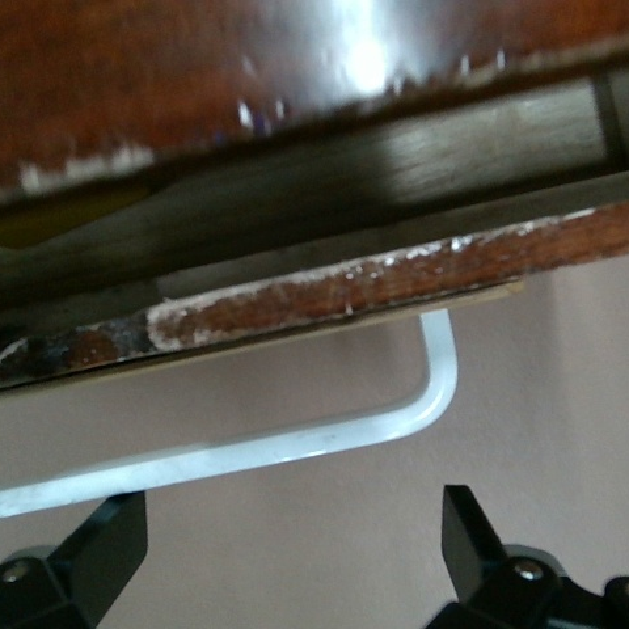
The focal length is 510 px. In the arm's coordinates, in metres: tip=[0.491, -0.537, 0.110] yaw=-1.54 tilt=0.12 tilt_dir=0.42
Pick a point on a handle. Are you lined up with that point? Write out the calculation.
Handle: pixel (243, 452)
Spot straight below the gripper: (317, 435)
Offset right in the picture ≈ -0.009 m
Offset up in the picture ≈ 0.026 m (measured in the arm's xy plane; from this camera angle, the point appears below the landing spot)
Picture right, in the arm's axes = (cos(yaw), sin(yaw)) = (cos(-1.54), sin(-1.54)) = (0.031, -1.000)
Picture up, in the arm's axes = (-sin(yaw), cos(yaw)) = (1.000, 0.031)
Move = offset right · picture right + offset up · picture up = -0.009 · (0.031, -1.000) + 0.026 · (1.000, 0.031) = (0.026, 0.010) m
New position = tip + move = (0.491, -0.537) + (0.026, 0.010) = (0.517, -0.527) m
Distance to move = √(0.026² + 0.010²) = 0.028 m
Lined up (within 0.02 m)? 0.028 ≥ 0.02, so no
